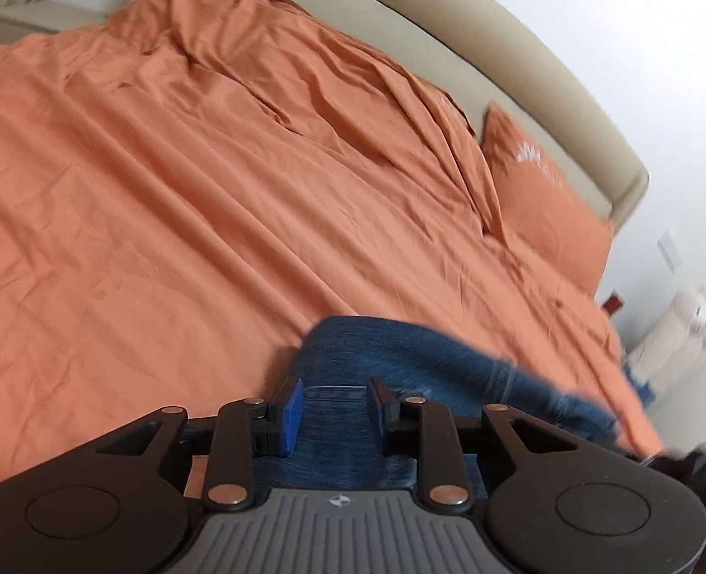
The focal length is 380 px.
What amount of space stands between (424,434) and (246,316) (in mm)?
208

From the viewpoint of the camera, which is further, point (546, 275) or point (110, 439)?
point (546, 275)

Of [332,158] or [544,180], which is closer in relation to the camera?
[332,158]

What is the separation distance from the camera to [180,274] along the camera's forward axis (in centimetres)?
24.9

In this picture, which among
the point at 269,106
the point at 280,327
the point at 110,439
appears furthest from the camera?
the point at 269,106

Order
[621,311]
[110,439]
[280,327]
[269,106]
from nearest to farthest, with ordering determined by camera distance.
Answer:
1. [110,439]
2. [280,327]
3. [269,106]
4. [621,311]

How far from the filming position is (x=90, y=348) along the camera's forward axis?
0.178m

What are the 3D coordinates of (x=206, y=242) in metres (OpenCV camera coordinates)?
(-0.115, -0.035, 0.276)

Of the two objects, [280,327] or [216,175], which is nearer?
[280,327]

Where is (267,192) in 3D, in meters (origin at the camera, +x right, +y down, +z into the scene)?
(-0.096, -0.107, 0.405)

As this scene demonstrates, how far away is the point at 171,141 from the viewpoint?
1.131ft

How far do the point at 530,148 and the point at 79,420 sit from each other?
115.8cm

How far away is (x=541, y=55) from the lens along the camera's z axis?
3.041 feet

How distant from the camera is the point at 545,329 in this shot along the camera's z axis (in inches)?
25.45

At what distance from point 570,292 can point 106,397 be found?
108.0 centimetres

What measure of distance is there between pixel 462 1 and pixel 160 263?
1.119 metres

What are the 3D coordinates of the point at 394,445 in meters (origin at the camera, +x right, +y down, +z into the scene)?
(0.012, 0.044, 0.098)

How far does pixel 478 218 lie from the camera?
0.768 metres

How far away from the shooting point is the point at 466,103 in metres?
0.987

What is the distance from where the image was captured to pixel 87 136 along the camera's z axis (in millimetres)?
258

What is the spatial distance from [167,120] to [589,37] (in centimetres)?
137.0

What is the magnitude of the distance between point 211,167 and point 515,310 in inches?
20.85

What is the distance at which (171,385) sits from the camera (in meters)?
0.199
